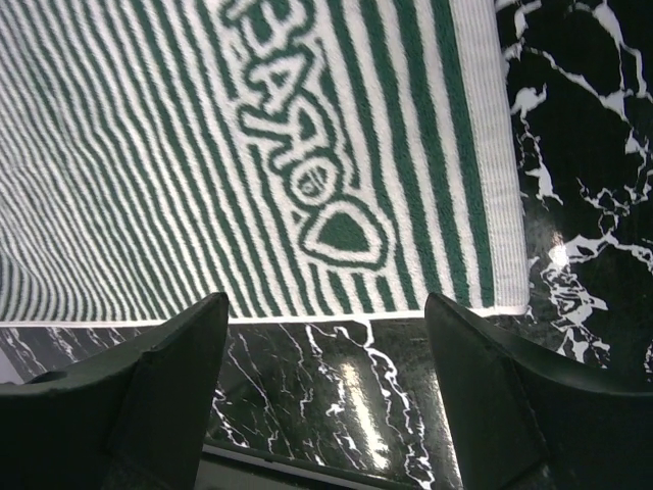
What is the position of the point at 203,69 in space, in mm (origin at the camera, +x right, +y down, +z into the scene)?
(-80, -113, 251)

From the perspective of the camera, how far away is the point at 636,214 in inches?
7.08

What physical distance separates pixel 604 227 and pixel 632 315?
0.05 m

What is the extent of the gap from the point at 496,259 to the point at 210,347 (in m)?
0.16

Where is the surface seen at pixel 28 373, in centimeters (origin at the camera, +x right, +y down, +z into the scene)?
(-51.2, 20.9, 66.8)

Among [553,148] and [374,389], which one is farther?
[374,389]

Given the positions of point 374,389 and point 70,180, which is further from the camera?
point 70,180

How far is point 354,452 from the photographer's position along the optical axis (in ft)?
1.16

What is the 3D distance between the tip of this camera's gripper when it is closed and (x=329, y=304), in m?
0.14

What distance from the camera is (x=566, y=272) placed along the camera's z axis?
0.20 meters

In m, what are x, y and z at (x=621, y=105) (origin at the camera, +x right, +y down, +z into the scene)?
(0.122, -0.060, 0.166)

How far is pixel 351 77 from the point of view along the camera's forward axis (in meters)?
0.21

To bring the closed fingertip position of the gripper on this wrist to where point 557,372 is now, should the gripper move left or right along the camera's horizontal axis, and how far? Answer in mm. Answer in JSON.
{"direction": "right", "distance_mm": 45}

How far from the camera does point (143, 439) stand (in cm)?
8.1

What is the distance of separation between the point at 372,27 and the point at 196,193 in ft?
0.57

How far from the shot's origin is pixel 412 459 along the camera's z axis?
12.67 inches

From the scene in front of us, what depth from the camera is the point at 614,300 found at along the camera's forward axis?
0.656 feet

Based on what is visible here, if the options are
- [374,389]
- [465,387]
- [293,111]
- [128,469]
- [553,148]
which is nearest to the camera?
[128,469]

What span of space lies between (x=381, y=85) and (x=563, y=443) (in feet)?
0.61

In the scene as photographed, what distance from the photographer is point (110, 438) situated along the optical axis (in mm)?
69

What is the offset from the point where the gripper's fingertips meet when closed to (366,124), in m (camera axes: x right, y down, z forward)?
(0.022, -0.088, 0.069)

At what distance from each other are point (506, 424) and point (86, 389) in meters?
0.08

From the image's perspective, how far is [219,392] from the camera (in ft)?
1.35

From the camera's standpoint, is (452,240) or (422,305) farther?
(422,305)

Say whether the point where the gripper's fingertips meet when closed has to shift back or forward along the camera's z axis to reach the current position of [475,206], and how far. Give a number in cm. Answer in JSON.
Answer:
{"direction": "forward", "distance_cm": 6.2}

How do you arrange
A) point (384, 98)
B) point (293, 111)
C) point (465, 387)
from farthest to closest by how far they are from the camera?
point (293, 111) → point (384, 98) → point (465, 387)

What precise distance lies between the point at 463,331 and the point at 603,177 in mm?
127
